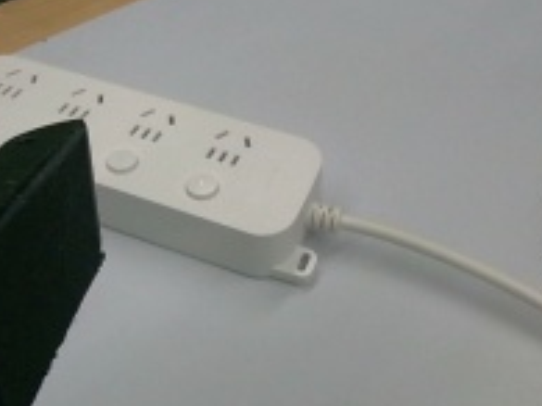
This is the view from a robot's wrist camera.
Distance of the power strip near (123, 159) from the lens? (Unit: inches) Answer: Roughly 11 inches
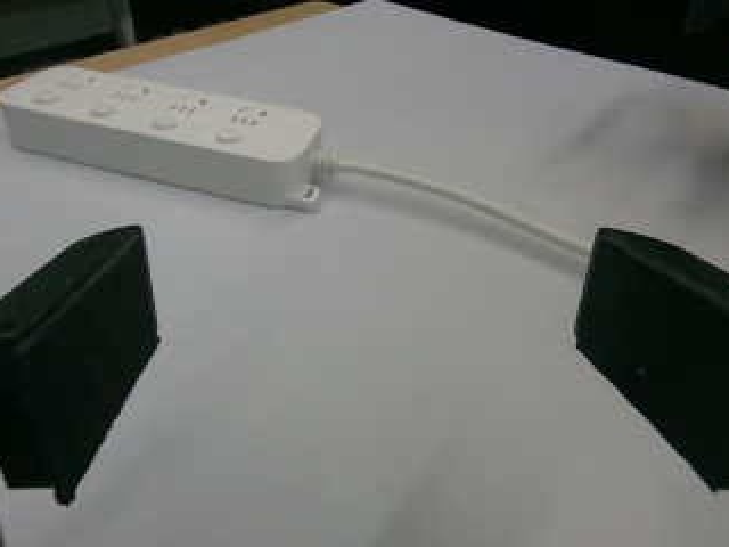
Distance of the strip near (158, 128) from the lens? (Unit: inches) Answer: Roughly 11 inches
